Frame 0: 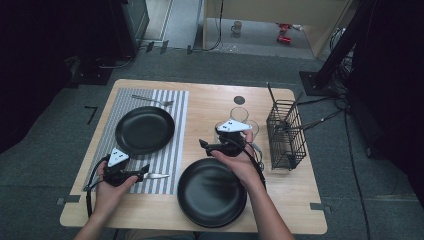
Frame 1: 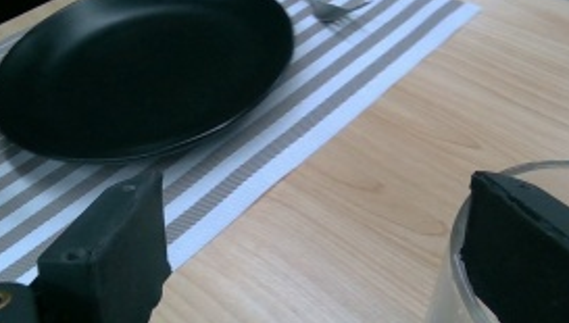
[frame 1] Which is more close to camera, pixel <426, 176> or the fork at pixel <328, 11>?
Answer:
pixel <426, 176>
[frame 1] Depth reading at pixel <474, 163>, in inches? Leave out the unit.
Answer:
10.1
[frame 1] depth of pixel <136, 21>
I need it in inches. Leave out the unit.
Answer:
14.7
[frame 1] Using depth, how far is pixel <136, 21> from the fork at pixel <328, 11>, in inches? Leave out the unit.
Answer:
6.2
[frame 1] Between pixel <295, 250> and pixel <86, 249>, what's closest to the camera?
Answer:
pixel <86, 249>
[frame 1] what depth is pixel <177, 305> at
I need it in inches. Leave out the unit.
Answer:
8.4
